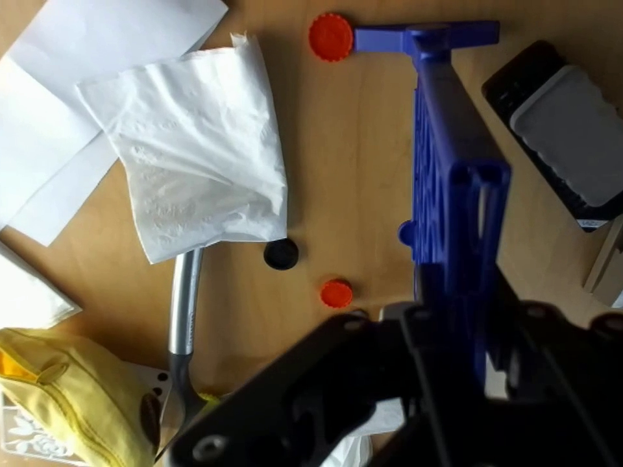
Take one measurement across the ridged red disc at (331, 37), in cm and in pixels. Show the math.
Physical size ≈ 3.2 cm
Endpoints: (307, 37), (354, 37)
Apparent size = 354 - 307 = 47 px
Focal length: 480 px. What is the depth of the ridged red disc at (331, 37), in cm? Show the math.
Depth = focal length × physical size / apparent size = 480 × 3.2 / 47 = 32.7 cm
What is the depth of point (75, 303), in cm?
46.1
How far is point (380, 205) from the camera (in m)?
0.407
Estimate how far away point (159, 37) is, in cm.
32.4
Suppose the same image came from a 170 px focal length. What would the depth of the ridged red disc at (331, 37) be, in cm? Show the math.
Depth = focal length × physical size / apparent size = 170 × 3.2 / 47 = 11.6 cm
